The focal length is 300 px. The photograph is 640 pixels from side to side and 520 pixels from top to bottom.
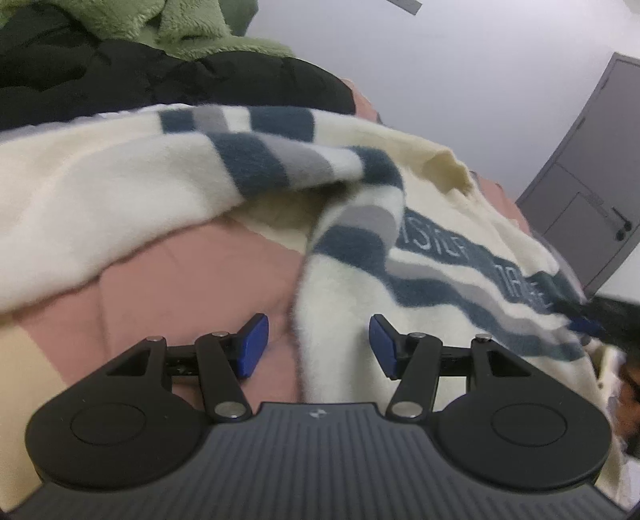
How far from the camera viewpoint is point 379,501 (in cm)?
3.5

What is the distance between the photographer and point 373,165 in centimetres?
24.8

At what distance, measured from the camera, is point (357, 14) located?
1.261m

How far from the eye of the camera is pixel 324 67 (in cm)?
148.1

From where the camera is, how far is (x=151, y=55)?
0.840 ft

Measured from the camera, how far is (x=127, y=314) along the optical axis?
0.123 m

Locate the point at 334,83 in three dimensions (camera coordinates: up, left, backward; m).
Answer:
(0.315, -0.025, -0.493)

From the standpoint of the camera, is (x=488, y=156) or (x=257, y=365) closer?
(x=257, y=365)

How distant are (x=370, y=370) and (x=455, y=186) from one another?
0.449 meters

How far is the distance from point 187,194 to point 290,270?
0.089m

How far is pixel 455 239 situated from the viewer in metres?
0.362

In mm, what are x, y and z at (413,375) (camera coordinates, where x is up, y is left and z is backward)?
(-35, -26, -76)

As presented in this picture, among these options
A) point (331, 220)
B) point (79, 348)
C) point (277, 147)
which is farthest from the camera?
point (331, 220)

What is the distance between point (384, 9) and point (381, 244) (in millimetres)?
1712

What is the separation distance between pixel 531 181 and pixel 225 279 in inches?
90.18

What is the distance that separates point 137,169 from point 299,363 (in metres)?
0.156

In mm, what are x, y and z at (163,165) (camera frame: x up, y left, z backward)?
(57, 104, -171)

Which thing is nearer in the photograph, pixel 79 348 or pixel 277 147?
pixel 79 348

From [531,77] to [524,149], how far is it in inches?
20.59

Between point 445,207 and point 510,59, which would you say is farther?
point 510,59

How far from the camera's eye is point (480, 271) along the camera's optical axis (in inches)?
12.52

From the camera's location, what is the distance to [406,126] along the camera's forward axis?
1.655 metres

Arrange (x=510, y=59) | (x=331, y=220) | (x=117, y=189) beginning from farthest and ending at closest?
1. (x=510, y=59)
2. (x=331, y=220)
3. (x=117, y=189)
